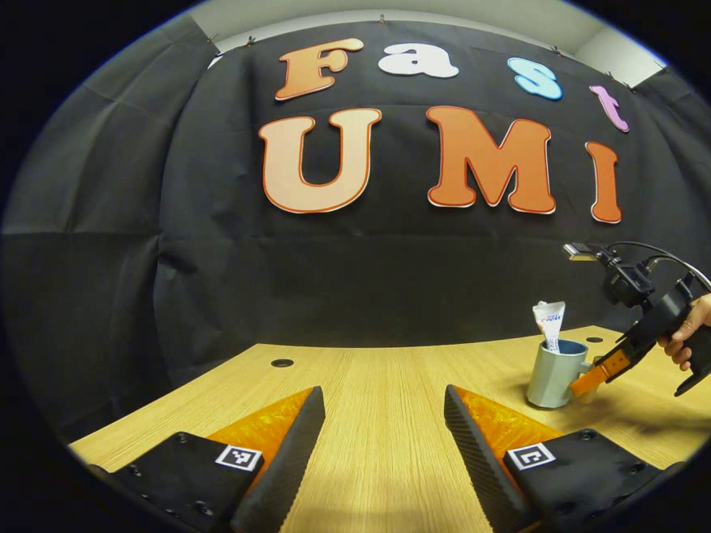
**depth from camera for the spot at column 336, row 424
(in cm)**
32.0

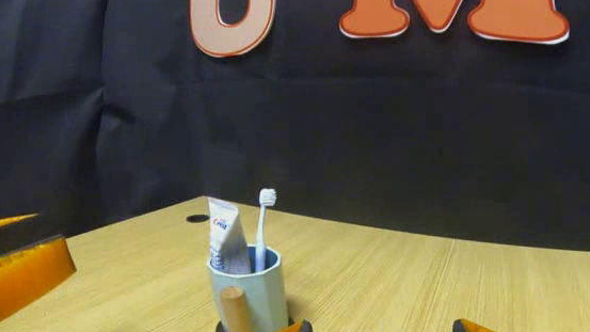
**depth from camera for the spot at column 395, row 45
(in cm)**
49.5

